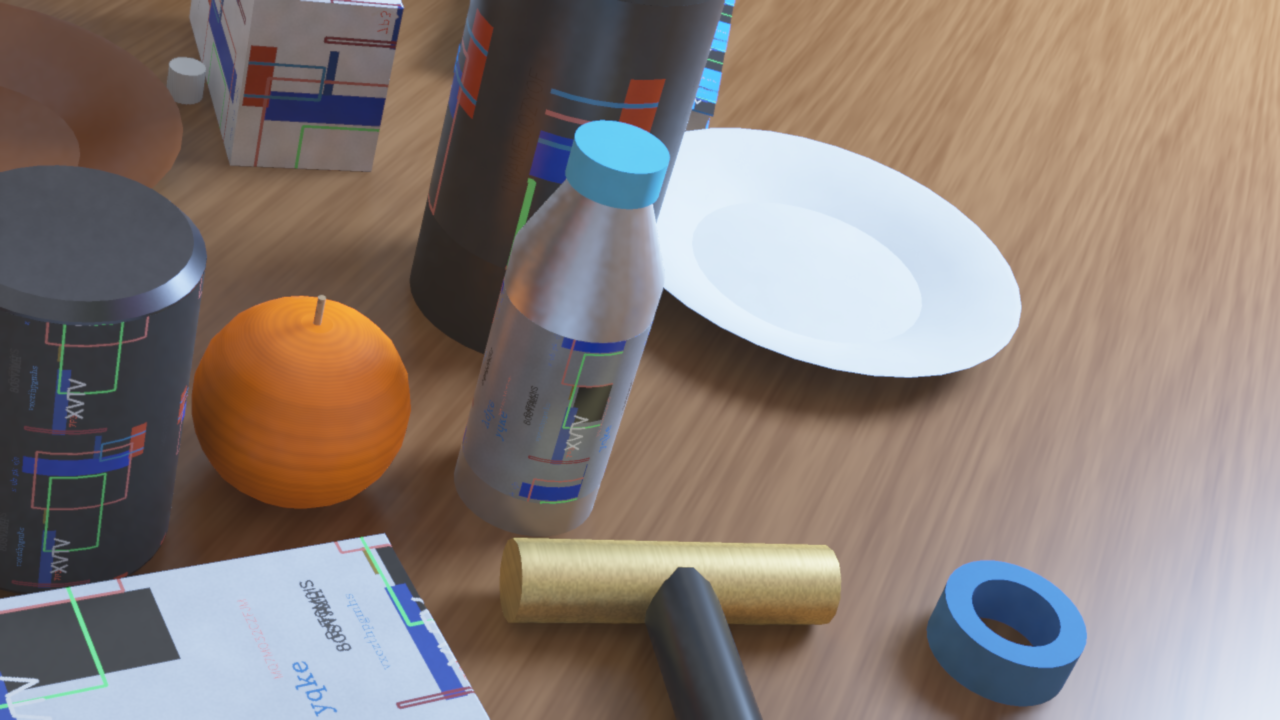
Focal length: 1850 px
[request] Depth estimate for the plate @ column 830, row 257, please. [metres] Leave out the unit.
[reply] 0.819
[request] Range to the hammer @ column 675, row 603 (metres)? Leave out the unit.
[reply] 0.585
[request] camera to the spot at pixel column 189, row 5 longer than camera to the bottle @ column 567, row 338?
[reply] Yes
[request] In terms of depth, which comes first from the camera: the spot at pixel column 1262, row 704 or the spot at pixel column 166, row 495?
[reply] spot at pixel column 166, row 495
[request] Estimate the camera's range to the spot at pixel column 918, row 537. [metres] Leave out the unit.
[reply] 0.682
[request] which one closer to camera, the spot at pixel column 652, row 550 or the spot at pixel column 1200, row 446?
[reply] spot at pixel column 652, row 550
